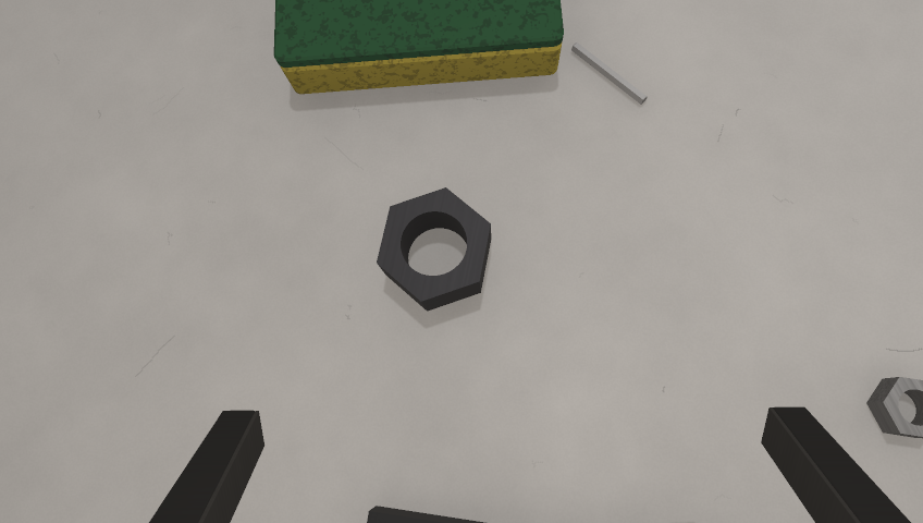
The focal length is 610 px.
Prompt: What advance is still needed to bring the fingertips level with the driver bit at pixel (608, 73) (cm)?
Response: Close to 15.9 centimetres.

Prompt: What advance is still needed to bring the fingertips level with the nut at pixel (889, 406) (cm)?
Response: Close to 6.7 centimetres.

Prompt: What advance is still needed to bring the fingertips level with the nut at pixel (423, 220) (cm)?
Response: Close to 11.5 centimetres.

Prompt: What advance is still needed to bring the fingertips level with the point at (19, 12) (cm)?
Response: Close to 20.0 centimetres.

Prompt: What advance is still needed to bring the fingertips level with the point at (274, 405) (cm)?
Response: Close to 8.5 centimetres.

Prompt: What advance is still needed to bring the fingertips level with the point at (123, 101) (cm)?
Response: Close to 16.8 centimetres.

